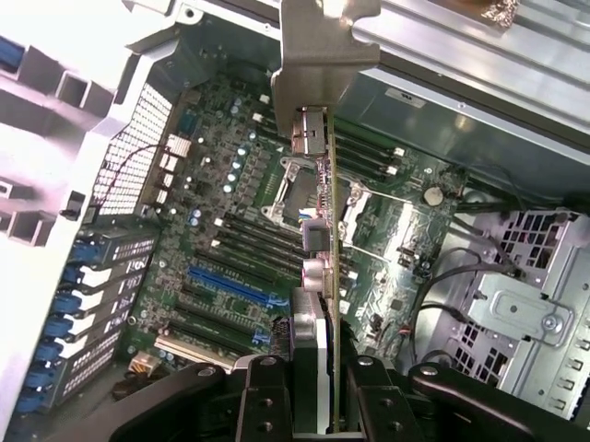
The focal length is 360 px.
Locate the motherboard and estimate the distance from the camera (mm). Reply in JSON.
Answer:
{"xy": [222, 212], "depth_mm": 386}

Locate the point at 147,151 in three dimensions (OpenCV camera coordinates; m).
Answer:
(-0.133, -0.067, 0.327)

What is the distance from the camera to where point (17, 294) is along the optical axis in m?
0.406

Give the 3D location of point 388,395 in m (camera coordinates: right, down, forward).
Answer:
(0.023, 0.041, 0.086)

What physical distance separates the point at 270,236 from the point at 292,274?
4.7 centimetres

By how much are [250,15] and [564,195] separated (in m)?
0.325

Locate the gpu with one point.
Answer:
(318, 231)

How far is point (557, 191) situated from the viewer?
338 mm

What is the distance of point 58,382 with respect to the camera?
282 mm

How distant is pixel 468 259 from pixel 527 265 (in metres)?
0.064

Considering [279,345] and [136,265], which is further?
[136,265]

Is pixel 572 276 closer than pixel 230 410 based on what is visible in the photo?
No

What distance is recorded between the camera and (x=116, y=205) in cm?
31.0

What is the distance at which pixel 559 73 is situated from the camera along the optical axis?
0.399 meters

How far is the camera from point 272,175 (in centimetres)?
38.4

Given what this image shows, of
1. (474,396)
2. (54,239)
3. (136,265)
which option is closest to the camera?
(474,396)

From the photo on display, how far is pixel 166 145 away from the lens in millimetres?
352

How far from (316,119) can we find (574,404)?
36.0 cm

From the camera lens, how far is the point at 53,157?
1.305 feet
